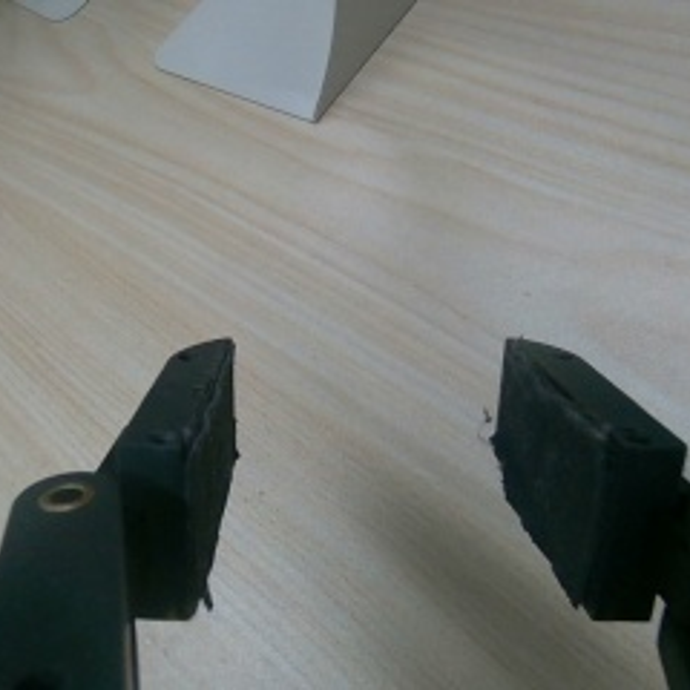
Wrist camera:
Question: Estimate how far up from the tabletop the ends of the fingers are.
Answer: 42 mm

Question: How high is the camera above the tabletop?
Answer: 144 mm

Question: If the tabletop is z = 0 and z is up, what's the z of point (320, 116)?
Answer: 0 mm

